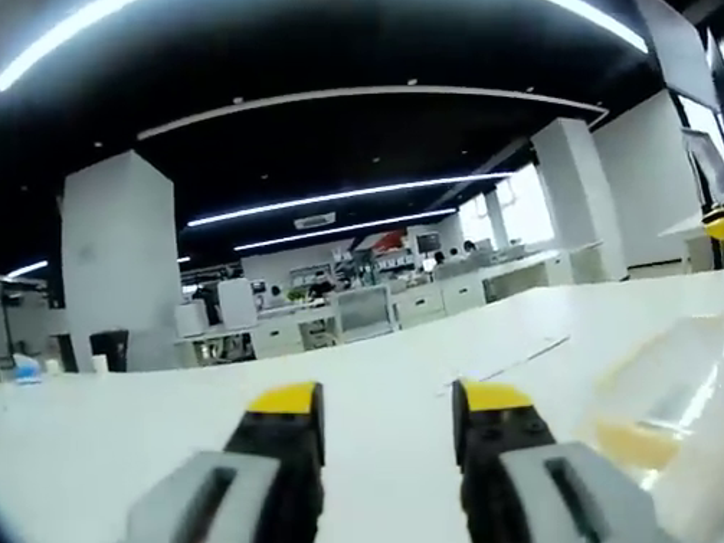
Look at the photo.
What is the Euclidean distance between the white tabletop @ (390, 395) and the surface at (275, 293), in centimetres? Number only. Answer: 464.8
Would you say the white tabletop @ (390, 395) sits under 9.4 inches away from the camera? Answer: no
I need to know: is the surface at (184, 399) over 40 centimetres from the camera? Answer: yes
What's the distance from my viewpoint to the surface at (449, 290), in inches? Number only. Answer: 99.0
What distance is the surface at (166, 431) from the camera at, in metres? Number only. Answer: 0.408
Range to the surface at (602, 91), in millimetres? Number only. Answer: 2583
